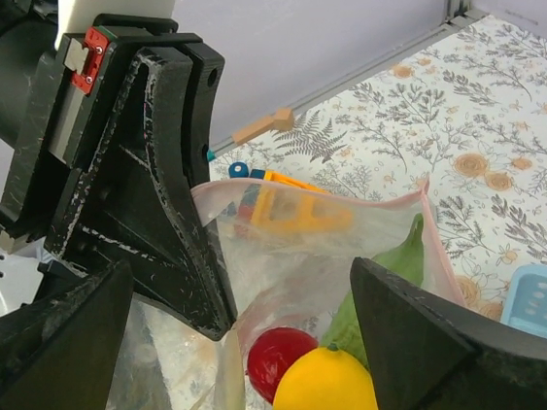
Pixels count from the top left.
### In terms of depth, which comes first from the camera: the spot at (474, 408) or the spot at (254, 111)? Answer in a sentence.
When the spot at (474, 408) and the spot at (254, 111) are compared by distance to the camera, the closer is the spot at (474, 408).

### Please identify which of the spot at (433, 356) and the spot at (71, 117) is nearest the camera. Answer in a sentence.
For the spot at (433, 356) versus the spot at (71, 117), closer to the camera is the spot at (433, 356).

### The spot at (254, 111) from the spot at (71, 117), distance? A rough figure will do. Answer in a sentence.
The estimated distance from the spot at (71, 117) to the spot at (254, 111) is 65 centimetres.

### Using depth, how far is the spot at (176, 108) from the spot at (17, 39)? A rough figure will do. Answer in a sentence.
The vector from the spot at (176, 108) to the spot at (17, 39) has a length of 7 centimetres.

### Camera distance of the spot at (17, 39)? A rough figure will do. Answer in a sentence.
The camera sees the spot at (17, 39) at a depth of 15 centimetres.

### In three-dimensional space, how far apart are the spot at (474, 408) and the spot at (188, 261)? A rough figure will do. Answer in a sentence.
The spot at (474, 408) and the spot at (188, 261) sit about 12 centimetres from each other.

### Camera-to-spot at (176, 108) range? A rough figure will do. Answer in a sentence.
The z-distance from the camera to the spot at (176, 108) is 15 centimetres.

